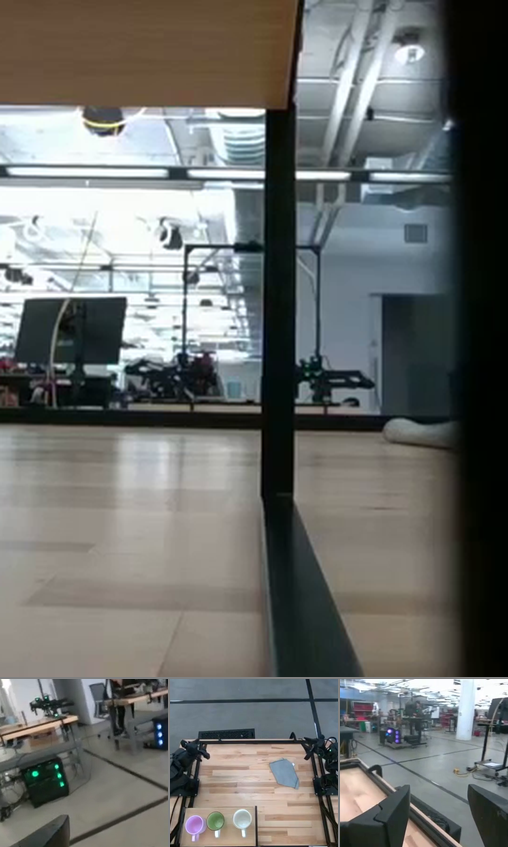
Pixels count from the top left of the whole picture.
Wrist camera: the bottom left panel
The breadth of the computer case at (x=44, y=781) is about 46 centimetres.
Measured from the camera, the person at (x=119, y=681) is 338 centimetres away.
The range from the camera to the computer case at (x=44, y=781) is 260 centimetres.
